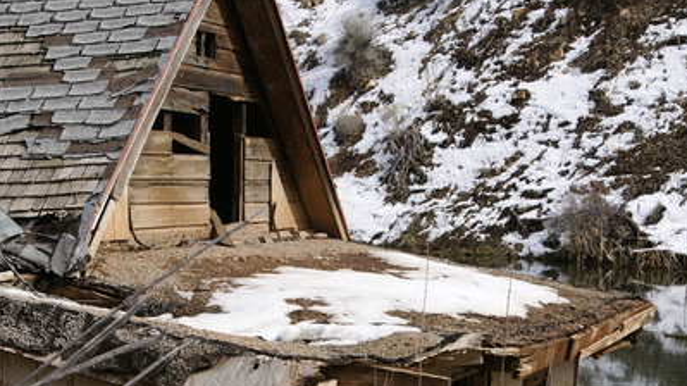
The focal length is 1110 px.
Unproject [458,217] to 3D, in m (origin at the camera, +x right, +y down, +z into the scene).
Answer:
(2.53, 0.55, 24.16)

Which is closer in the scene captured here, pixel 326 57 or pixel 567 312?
pixel 567 312

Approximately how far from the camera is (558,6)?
101ft

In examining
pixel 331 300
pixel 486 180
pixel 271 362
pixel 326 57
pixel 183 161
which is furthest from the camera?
pixel 326 57

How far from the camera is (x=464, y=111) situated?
28082 mm

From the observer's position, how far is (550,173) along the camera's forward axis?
24834mm

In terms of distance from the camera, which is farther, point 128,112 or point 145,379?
point 128,112

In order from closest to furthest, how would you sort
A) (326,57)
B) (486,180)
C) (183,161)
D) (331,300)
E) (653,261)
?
1. (331,300)
2. (183,161)
3. (653,261)
4. (486,180)
5. (326,57)

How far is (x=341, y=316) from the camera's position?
721cm

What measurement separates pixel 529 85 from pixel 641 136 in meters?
4.05

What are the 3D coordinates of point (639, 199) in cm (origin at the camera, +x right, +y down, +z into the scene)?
(611, 12, 2270)

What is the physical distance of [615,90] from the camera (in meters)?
27.0

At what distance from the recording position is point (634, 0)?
29.3 m

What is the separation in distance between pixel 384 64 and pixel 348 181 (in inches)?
216

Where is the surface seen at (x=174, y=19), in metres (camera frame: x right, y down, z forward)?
(-1.32, -1.35, 8.79)

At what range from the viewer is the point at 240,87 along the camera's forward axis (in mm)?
10044

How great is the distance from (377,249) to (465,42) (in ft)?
66.5

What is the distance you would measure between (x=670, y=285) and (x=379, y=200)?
8.43m

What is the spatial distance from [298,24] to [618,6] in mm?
9505

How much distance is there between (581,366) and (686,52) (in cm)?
1549

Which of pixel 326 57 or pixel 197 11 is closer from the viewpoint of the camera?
pixel 197 11

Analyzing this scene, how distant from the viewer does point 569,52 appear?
28956 millimetres

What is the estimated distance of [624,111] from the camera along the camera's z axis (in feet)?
86.1
